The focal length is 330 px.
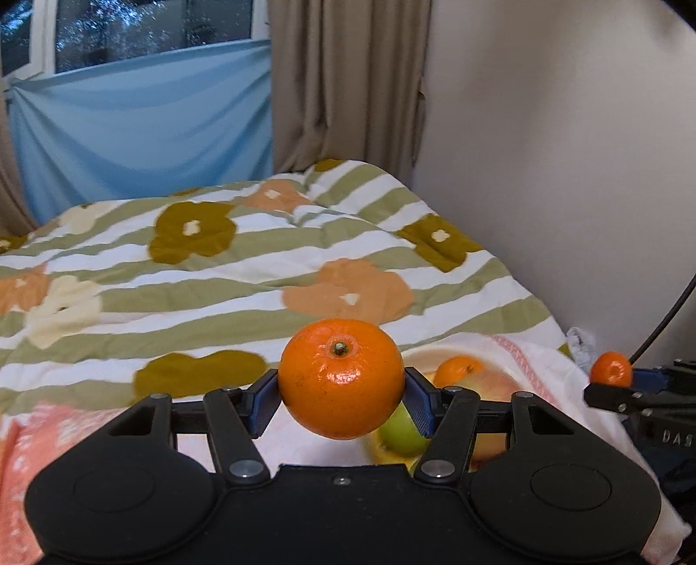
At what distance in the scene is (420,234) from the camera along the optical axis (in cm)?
92.1

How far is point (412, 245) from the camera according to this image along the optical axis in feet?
2.844

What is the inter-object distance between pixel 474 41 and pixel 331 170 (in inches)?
29.08

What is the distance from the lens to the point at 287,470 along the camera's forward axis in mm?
62

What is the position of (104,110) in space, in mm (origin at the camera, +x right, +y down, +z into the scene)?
(-933, -755, 841)

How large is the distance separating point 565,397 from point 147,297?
0.785 metres

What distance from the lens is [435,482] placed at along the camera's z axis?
2.27 inches

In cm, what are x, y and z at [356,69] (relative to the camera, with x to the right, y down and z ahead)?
(4.7, -83.8, 94.9)

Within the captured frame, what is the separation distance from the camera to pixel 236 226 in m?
0.777

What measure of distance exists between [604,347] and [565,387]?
61.5 centimetres

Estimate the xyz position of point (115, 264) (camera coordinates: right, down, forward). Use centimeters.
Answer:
(-59.8, -10.2, 70.1)

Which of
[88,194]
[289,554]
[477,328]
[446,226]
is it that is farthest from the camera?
[88,194]

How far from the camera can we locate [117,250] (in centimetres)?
72.9

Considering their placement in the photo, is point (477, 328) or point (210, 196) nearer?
point (477, 328)

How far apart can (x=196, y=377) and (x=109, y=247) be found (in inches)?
21.31

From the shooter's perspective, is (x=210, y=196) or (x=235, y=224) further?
(x=210, y=196)

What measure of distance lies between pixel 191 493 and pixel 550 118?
42.14 inches

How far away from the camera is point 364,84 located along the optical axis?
1.006 metres

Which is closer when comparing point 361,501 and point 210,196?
point 361,501

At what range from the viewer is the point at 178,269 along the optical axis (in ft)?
2.339

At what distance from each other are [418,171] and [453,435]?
146.1 cm

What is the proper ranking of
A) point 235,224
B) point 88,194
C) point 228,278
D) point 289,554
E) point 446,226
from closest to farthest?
1. point 289,554
2. point 228,278
3. point 235,224
4. point 446,226
5. point 88,194

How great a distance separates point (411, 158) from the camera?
1.332m
